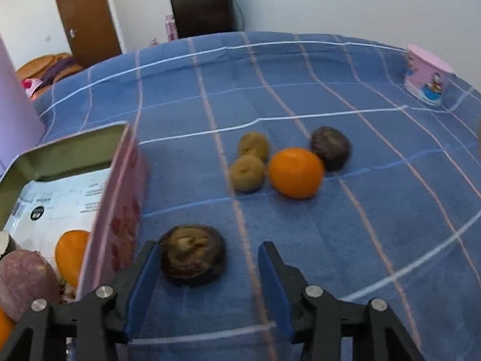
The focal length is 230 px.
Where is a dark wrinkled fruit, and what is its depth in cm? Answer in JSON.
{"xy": [194, 256], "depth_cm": 11.9}
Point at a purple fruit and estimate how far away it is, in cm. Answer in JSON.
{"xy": [24, 277], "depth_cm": 9.6}
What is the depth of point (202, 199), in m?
0.170
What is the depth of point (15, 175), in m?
0.182
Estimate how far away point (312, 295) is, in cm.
7.0
